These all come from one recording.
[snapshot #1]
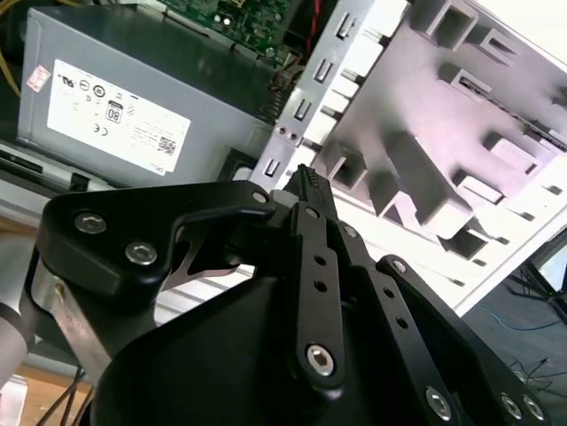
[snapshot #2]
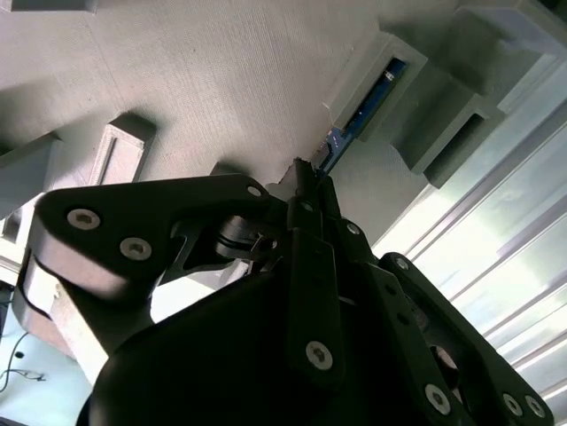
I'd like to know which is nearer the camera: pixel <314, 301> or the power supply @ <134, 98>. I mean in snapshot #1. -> Pixel <314, 301> is closer.
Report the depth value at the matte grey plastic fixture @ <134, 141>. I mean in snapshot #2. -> About 0.150 meters.
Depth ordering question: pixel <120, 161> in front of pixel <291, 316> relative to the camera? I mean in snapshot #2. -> No.
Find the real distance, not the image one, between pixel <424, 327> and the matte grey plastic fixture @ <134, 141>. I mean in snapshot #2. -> Close to 0.133 meters.
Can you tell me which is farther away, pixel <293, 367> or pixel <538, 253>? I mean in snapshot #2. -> Pixel <538, 253>, I'd say.
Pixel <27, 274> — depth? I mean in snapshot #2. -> Pixel <27, 274> sits about 0.078 meters away.
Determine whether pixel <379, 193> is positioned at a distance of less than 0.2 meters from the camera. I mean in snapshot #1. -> No.
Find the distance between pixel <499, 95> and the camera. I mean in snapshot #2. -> Somewhere near 0.143 meters.
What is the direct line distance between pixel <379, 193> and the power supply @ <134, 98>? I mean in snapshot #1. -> Best guess: 0.263 meters.
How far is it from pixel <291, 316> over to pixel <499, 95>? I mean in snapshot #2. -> Looks like 0.132 meters.
